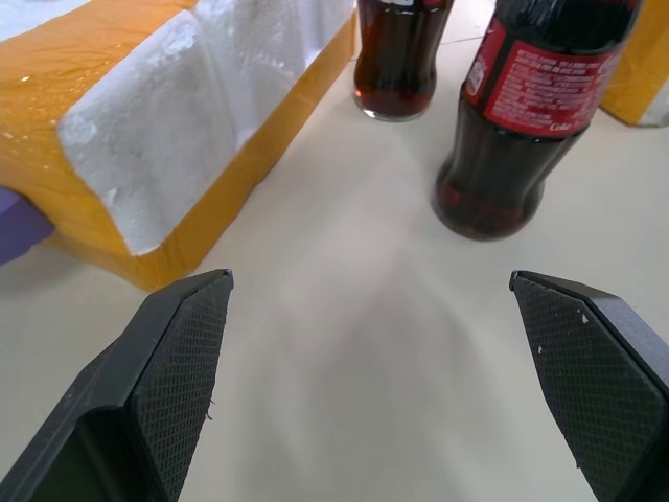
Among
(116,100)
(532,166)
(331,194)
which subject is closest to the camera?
(116,100)

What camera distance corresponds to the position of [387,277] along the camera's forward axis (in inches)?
8.27

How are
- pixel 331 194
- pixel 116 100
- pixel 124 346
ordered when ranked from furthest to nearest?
pixel 331 194
pixel 116 100
pixel 124 346

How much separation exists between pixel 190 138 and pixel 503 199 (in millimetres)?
151

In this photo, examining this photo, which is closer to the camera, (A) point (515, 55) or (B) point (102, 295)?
(A) point (515, 55)

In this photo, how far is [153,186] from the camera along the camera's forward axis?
6.73 inches

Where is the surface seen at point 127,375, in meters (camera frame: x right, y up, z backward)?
(-0.031, -0.018, -0.060)

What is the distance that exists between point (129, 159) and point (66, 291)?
9.6 centimetres

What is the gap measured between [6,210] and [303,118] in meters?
0.17

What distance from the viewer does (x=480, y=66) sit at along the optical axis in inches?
6.46

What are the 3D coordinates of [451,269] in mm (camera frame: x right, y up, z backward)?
(60, -8, -213)

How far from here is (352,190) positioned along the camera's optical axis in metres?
0.24

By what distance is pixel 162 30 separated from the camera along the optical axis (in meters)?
0.15

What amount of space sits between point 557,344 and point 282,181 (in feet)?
0.63

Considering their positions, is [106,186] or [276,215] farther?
[276,215]

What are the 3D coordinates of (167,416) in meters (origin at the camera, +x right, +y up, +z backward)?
(-0.027, -0.026, -0.066)

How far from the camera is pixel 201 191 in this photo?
20.2cm

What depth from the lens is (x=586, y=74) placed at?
0.14 metres

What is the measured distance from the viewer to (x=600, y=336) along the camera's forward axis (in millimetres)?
69

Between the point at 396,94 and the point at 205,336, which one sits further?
the point at 396,94

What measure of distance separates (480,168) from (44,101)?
0.564 feet

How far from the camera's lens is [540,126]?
160 mm

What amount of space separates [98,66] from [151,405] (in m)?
0.12
